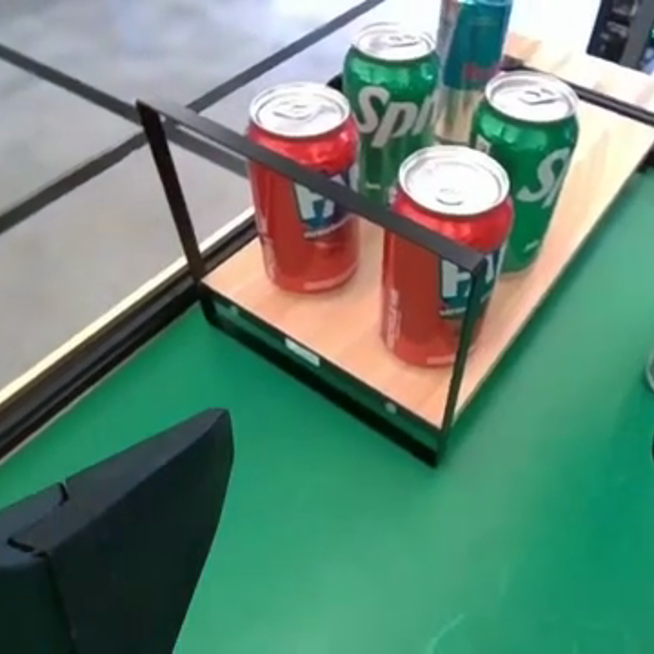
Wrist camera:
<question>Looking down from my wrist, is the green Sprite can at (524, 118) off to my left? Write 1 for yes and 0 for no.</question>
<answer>0</answer>
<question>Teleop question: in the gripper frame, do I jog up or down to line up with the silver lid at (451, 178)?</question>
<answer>up</answer>
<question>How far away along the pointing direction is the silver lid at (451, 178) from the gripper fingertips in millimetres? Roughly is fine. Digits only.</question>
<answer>208</answer>
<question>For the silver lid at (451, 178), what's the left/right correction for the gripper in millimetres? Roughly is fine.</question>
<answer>right: 20</answer>
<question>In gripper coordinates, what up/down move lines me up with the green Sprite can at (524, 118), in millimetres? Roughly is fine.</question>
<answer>up: 56</answer>
